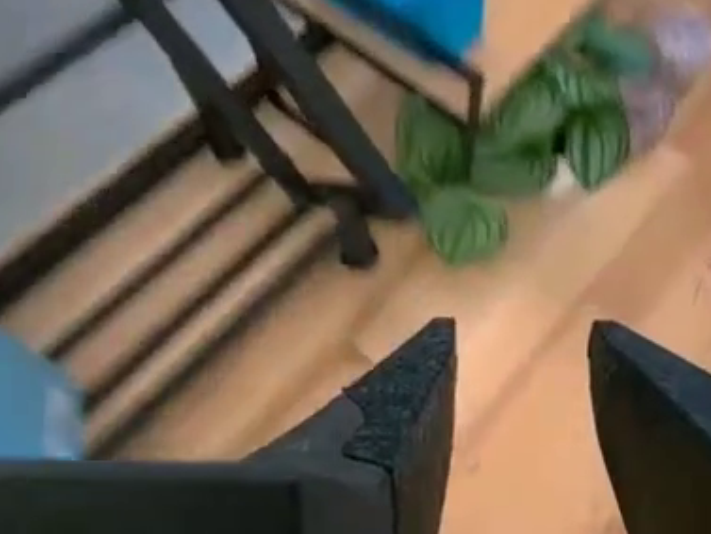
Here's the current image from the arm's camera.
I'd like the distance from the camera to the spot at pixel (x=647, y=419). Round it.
The estimated depth of the spot at pixel (x=647, y=419) from the camera is 7 cm.
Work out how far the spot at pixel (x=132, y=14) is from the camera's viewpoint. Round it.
Along the camera's viewing axis, the spot at pixel (x=132, y=14) is 39 cm out.
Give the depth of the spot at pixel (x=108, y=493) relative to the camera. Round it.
The range from the camera to the spot at pixel (x=108, y=493) is 4 cm.
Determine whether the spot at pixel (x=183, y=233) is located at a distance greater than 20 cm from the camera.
Yes.
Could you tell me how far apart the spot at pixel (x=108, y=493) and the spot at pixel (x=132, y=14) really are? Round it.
Taking depth into account, the spot at pixel (x=108, y=493) and the spot at pixel (x=132, y=14) are 40 cm apart.
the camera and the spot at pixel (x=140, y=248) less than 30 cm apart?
No.
